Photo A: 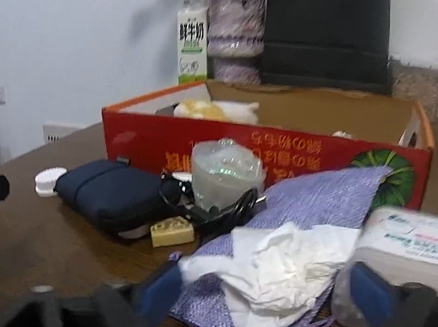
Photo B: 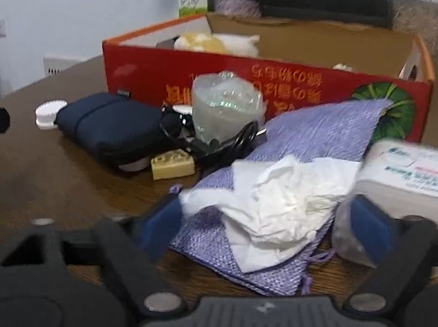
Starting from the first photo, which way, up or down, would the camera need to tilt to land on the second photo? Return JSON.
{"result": "down"}
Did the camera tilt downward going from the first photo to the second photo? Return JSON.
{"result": "yes"}
